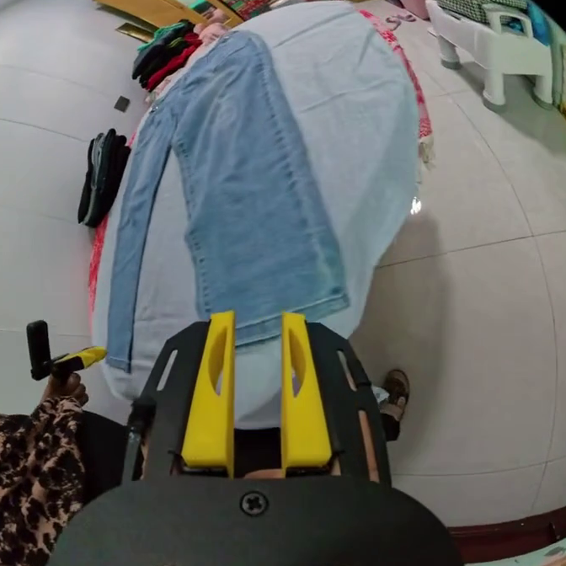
Query: Pixel (x=202, y=521) — depth in centimetres?
Result: Around 3.1 centimeters.
Query: Give me the depth of pixel (x=345, y=507). Report lengths in centimetres.
Result: Around 3.7 centimeters.
Query: What's the distance from my viewpoint to pixel (x=299, y=503) in centimetres?
Result: Around 3.8 centimeters.
Query: How far off is pixel (x=364, y=510) from whoever took this picture in centimetres?
Result: Around 3.6 centimeters.
Query: How far into the scene is pixel (x=335, y=488), counting from the camera in centimetres?
Result: Around 4.1 centimeters.
